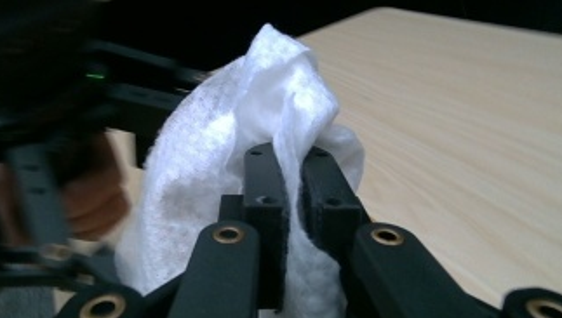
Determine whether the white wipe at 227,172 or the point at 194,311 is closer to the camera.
point at 194,311
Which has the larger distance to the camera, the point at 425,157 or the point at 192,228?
point at 425,157
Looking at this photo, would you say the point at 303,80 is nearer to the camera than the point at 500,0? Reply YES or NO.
YES.
